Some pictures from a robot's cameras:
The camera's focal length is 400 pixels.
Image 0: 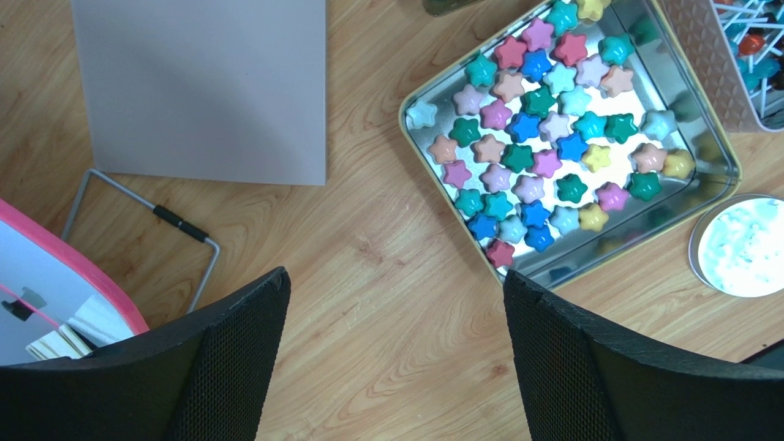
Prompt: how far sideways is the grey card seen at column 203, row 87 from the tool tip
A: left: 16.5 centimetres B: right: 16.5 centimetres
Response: A: left: 16.5 centimetres

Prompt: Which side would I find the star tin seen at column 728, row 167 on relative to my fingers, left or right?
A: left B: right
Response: B: right

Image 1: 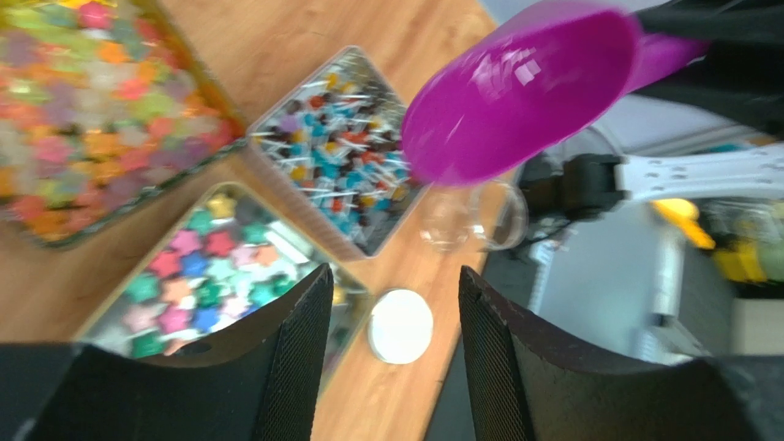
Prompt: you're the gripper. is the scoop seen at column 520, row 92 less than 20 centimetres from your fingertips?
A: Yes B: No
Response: A: Yes

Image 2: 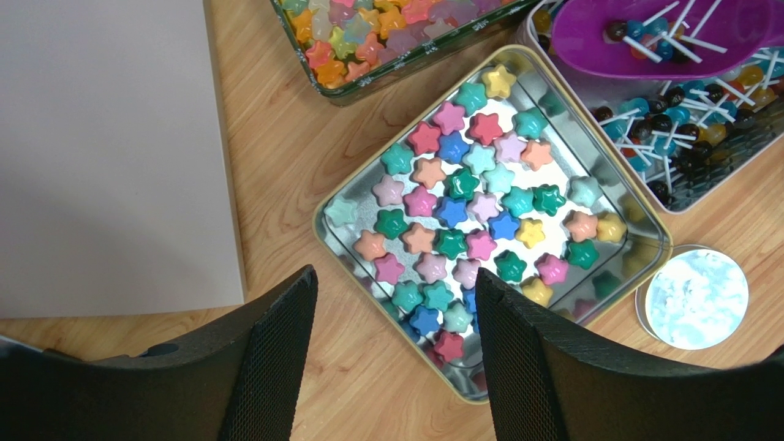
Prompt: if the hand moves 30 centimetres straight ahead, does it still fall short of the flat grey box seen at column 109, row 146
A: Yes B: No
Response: B: No

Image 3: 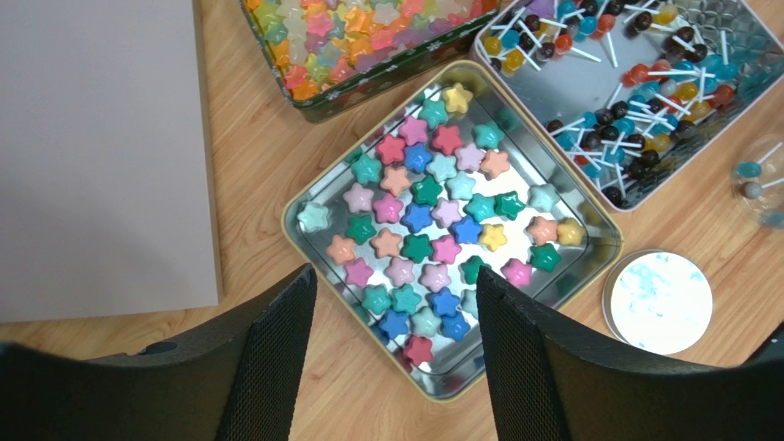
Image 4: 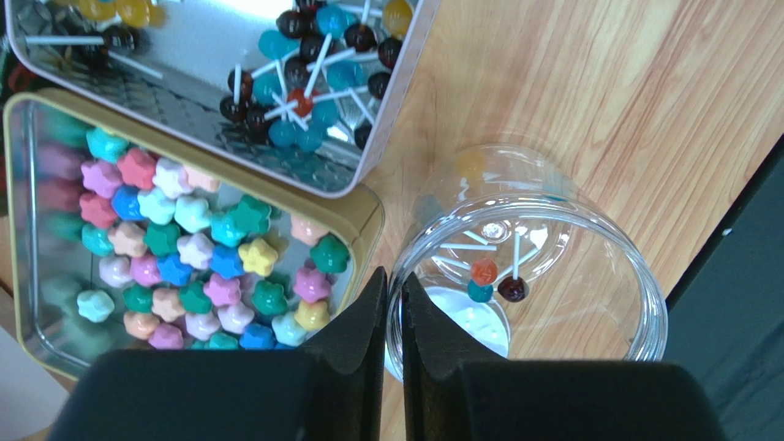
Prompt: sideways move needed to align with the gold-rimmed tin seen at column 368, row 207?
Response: Left: 1.5 centimetres

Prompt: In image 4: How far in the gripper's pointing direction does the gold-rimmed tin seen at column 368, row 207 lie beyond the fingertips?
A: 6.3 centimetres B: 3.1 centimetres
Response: A: 6.3 centimetres

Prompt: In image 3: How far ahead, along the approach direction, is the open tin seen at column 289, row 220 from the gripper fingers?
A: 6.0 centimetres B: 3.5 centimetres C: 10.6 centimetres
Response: C: 10.6 centimetres

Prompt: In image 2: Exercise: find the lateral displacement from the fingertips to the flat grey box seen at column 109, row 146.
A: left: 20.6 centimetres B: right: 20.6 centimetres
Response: A: left: 20.6 centimetres

